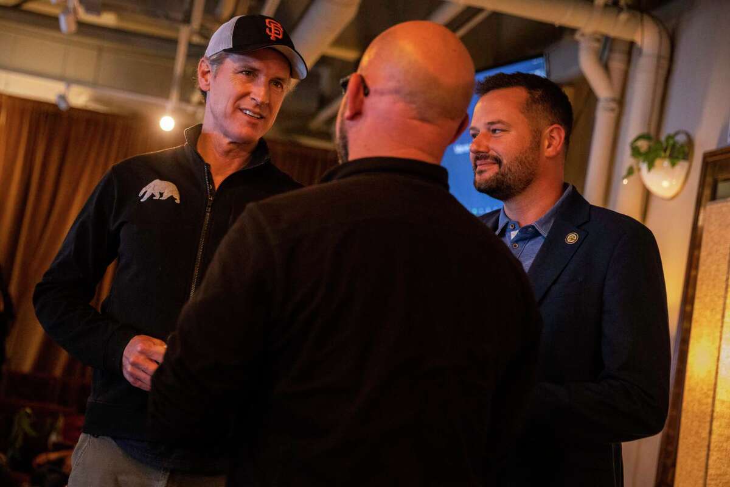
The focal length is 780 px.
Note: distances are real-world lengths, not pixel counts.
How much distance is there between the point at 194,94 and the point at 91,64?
120 cm

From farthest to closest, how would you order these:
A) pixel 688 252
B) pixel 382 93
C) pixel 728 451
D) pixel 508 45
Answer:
pixel 508 45
pixel 688 252
pixel 728 451
pixel 382 93

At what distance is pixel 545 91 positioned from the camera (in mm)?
2055

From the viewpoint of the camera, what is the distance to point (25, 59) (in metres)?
8.38

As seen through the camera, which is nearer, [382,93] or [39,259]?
[382,93]

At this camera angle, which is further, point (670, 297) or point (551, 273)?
point (670, 297)

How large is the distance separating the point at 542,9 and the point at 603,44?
0.76m

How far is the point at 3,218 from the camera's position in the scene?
24.9ft

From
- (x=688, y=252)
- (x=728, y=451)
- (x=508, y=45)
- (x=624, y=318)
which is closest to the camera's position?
(x=624, y=318)

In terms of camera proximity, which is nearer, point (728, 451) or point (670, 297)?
point (728, 451)

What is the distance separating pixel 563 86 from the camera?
5.66 meters

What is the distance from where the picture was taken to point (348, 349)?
104cm

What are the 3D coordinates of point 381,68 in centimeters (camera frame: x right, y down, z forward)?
(2, -26, 116)

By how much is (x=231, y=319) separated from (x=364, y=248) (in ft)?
0.65

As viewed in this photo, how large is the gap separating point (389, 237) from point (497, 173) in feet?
3.16

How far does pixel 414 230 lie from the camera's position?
107cm

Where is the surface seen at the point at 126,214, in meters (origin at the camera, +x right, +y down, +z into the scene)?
(-0.52, -0.06, 1.71)

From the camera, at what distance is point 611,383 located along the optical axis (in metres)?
1.58

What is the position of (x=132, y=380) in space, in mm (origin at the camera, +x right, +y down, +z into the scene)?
(-467, 275, 1567)

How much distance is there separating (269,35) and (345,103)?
72 cm

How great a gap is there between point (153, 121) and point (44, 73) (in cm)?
137

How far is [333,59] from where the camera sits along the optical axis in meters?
8.09

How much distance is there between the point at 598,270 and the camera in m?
1.70
